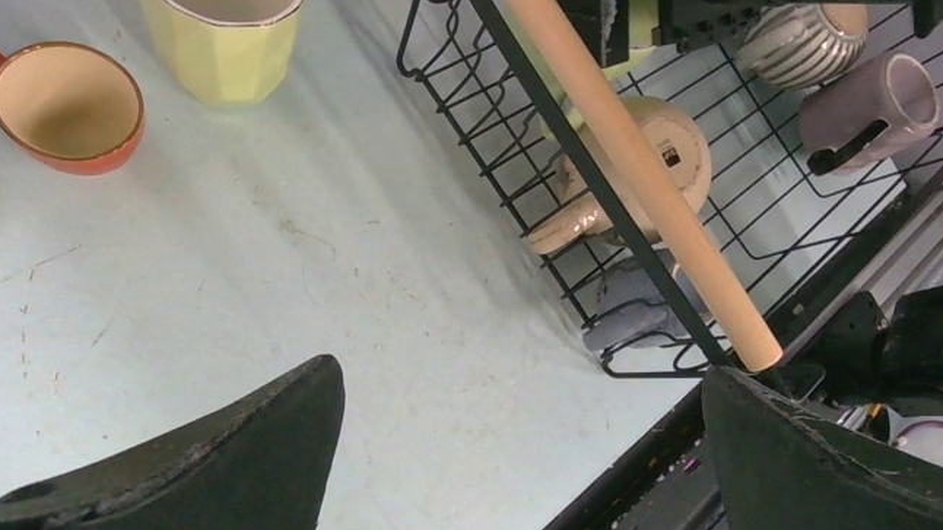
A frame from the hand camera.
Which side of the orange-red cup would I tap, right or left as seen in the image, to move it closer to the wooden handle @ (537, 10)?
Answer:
left
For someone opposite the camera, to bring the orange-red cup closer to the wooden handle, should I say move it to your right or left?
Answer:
left
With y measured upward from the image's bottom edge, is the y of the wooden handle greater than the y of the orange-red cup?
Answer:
yes
